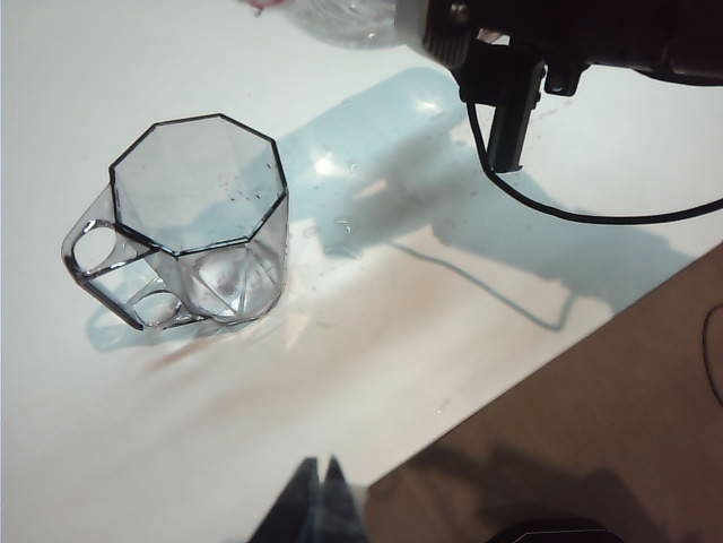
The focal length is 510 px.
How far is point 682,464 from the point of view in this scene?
3.456 ft

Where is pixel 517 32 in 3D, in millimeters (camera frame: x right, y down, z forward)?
(67, -110, 237)

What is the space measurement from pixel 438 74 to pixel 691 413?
1034 millimetres

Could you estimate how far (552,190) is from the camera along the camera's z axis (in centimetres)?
38.2

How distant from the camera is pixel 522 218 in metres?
0.368

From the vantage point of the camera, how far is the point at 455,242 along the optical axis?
1.163ft

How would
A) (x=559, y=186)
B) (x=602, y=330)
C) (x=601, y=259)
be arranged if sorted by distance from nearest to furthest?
(x=602, y=330) < (x=601, y=259) < (x=559, y=186)

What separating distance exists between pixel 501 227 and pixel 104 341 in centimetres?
26.6

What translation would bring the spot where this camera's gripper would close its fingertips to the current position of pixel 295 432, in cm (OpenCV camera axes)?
(-3.3, 5.2, 19.3)

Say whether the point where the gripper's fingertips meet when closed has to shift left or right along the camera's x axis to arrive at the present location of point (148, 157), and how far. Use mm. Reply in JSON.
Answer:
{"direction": "left", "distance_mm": 100}

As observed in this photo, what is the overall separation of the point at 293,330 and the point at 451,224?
5.27 inches

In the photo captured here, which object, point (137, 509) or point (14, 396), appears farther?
point (14, 396)

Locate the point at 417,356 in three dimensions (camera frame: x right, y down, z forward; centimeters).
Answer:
(2.8, 5.1, 31.4)

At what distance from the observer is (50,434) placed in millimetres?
278

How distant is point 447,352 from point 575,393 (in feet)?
2.995

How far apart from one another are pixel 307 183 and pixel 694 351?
1.146 meters

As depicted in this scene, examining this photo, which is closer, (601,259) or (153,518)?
(153,518)

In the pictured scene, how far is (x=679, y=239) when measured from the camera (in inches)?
14.56

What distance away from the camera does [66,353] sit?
11.80 inches

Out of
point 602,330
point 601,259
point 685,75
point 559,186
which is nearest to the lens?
point 685,75

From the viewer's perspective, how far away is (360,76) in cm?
42.4

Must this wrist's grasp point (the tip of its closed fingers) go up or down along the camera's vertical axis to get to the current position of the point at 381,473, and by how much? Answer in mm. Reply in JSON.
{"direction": "down", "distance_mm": 72}

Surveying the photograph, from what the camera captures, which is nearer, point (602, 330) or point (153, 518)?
point (153, 518)

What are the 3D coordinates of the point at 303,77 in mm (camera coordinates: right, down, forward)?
(-55, -159, 418)

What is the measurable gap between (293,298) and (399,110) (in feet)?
0.599

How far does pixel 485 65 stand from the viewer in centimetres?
25.8

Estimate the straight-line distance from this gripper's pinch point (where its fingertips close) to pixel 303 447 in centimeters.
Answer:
20.1
